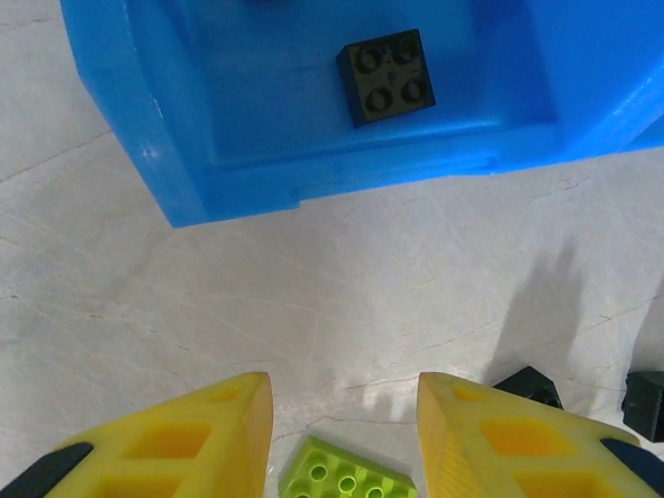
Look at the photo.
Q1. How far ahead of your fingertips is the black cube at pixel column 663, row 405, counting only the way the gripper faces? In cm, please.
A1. 10.0 centimeters

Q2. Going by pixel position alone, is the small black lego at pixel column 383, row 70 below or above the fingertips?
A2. above

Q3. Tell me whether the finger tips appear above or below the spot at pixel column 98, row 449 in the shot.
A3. above

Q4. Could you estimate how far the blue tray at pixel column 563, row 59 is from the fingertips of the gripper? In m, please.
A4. 0.135 meters

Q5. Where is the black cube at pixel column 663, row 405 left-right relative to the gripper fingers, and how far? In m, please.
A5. right by 0.172 meters

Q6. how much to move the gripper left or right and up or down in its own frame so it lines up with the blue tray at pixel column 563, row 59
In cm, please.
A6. right by 7.7 centimeters, up by 5.9 centimeters

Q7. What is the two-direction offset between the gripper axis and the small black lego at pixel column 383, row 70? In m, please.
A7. right by 0.017 meters, up by 0.052 meters

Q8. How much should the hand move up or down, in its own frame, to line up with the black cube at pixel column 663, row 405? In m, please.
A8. down by 0.114 meters

